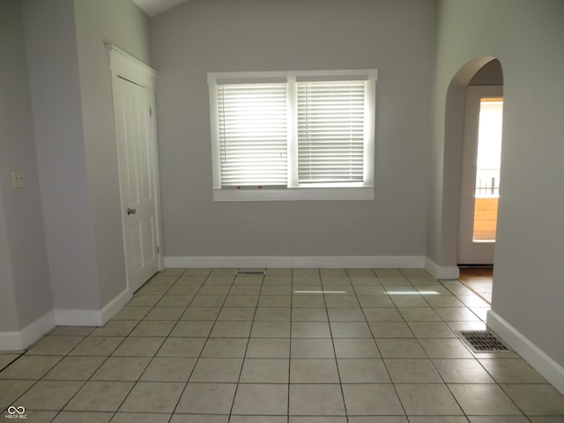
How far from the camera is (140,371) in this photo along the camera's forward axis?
2543 mm

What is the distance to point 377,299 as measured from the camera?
12.2 feet

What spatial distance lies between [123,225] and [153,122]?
142 cm

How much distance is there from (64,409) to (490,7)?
13.5 feet

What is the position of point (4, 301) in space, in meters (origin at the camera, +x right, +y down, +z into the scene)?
(-2.04, 0.67, 2.76)

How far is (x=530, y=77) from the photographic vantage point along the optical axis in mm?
2504

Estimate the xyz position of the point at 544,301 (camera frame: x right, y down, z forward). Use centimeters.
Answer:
(168, 58, 240)

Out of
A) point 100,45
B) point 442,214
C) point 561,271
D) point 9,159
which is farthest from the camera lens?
point 442,214

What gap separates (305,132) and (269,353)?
2668mm

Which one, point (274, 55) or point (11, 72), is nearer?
point (11, 72)

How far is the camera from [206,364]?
262 cm

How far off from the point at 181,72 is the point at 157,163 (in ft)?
3.64

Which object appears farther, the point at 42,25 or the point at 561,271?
the point at 42,25

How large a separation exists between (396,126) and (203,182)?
2.40 metres

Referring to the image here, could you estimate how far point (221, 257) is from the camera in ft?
15.5

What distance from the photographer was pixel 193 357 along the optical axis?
271 centimetres

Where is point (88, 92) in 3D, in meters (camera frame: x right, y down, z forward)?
(-1.56, -0.96, 3.03)

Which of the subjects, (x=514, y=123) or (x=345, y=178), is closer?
(x=514, y=123)

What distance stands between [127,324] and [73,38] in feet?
7.69

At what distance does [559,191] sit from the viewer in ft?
7.40

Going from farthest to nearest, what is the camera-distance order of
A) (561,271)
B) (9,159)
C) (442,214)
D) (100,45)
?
(442,214) → (100,45) → (9,159) → (561,271)

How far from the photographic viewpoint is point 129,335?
10.00 ft

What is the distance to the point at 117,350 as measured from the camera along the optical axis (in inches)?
111
